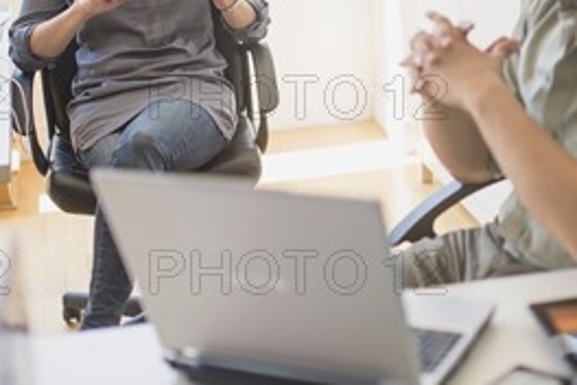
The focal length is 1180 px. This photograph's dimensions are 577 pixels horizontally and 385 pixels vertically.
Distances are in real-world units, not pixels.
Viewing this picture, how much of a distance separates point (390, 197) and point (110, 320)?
141 cm

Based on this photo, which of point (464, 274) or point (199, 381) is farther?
point (464, 274)

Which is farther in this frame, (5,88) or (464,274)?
(5,88)

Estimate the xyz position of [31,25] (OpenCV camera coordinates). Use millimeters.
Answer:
(-590, -386, 2751)

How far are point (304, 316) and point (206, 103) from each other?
1.63m

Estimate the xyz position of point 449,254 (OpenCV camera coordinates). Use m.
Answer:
(0.27, 0.10, 1.98)

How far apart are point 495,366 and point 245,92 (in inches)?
68.3

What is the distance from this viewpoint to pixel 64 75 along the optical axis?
289 centimetres

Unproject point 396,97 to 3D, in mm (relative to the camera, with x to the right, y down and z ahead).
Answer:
(395, -346, 4280)

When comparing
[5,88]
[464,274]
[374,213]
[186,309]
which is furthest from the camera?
[5,88]

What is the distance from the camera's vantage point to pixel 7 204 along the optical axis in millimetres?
4057

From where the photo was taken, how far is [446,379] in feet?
4.08

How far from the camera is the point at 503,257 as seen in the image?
188cm

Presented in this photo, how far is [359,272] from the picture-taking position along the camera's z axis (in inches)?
44.1

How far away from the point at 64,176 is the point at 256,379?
58.9 inches

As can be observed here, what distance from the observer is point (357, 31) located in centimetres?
449

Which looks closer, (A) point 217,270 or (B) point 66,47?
(A) point 217,270

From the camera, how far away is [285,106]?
458 centimetres

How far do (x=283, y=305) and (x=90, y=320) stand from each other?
1622mm

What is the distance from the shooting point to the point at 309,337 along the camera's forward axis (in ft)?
3.97

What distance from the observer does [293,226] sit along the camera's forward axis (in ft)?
3.68

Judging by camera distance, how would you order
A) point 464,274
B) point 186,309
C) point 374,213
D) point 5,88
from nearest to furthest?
point 374,213 < point 186,309 < point 464,274 < point 5,88

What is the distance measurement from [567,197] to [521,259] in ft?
1.27
